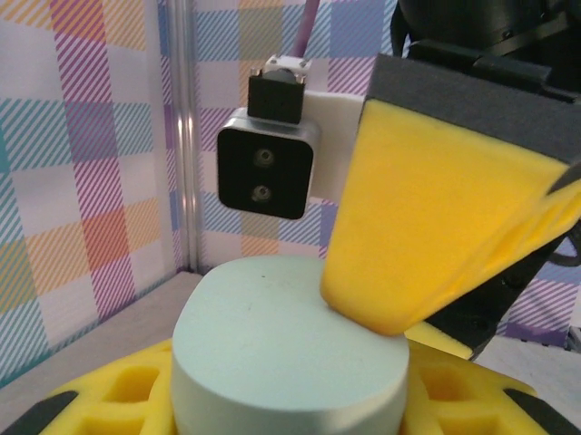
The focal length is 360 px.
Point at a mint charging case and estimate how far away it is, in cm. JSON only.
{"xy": [281, 349], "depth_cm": 5.6}
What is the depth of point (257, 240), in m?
0.769
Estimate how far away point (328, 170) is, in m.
0.163
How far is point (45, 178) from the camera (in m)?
0.487
